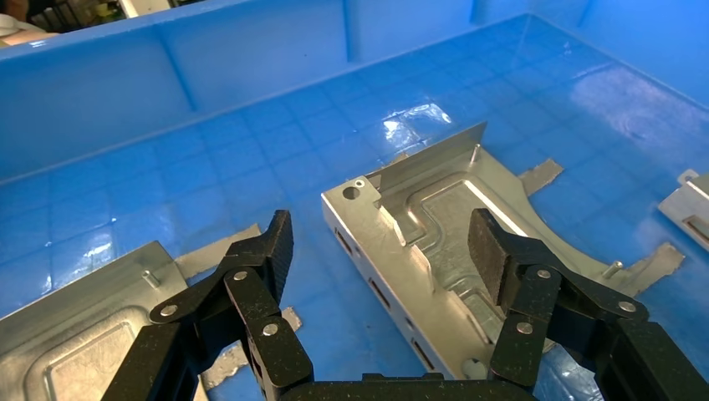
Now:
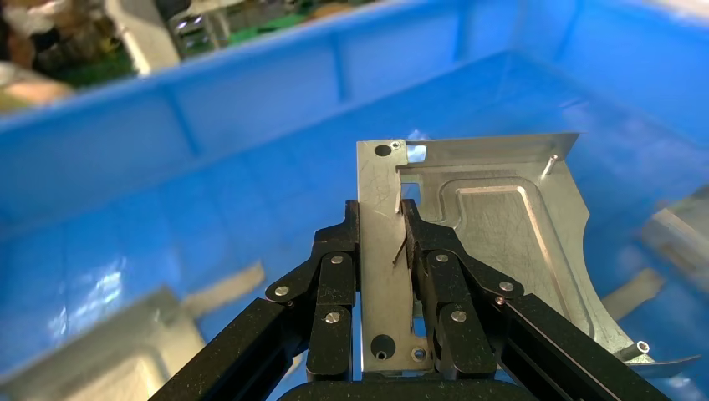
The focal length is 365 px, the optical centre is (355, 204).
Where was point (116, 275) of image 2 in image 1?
[105, 231]
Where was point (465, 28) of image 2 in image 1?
out of view
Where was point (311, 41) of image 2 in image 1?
out of view
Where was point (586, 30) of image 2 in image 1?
out of view
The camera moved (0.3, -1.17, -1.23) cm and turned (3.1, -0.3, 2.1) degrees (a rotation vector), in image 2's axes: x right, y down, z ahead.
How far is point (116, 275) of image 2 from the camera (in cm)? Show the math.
In image 1: (105, 231)
Lens distortion: small
With the camera's turn undone = (105, 231) rotated by (-3.1, 0.3, -2.1) degrees = (108, 260)
Disparity in y = 260 - 275 = -15 px
Pixels from centre = 260 - 204 = 56 px
Depth = (focal length * move down - pixels from centre * move ahead) / disparity = (365 * (-1.17) - 56 * (-1.23)) / (-15) = (-427.05 - (-68.88)) / (-15) = -358.17 / (-15) = 23.9 cm
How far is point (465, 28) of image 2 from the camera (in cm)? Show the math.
In image 1: out of view, so can't triangulate
Estimated depth ≈ 31.8 cm
